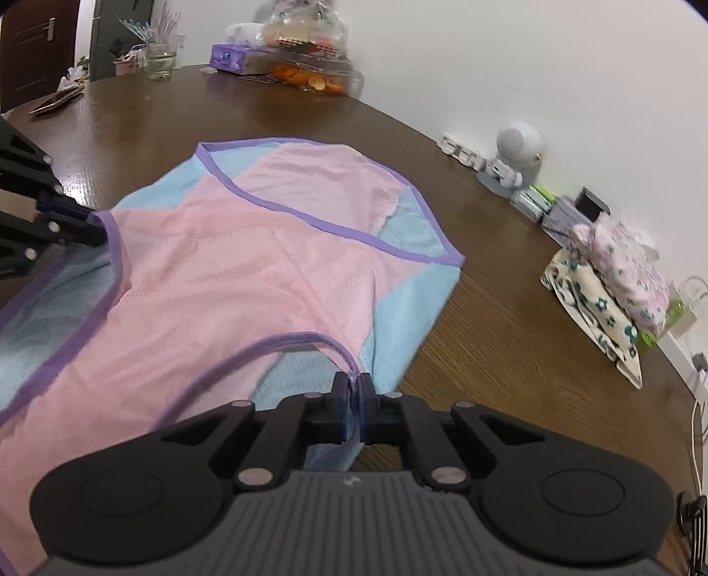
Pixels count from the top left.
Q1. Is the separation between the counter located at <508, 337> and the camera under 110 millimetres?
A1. nope

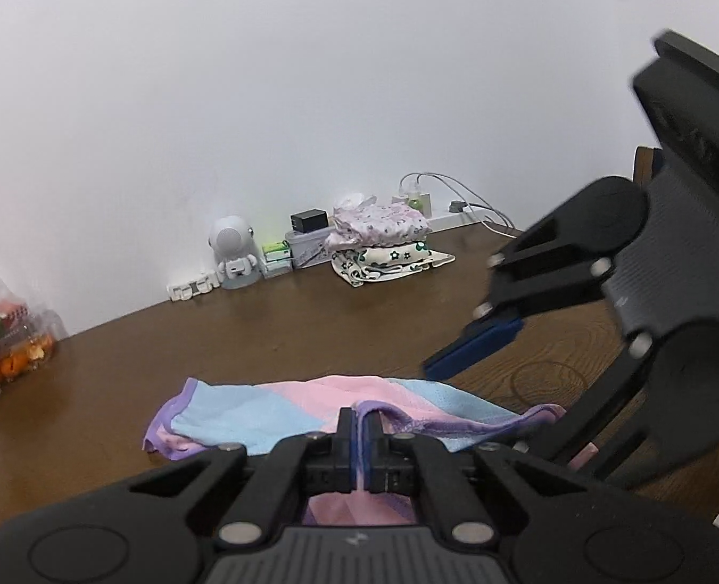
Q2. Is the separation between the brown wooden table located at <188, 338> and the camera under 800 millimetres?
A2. yep

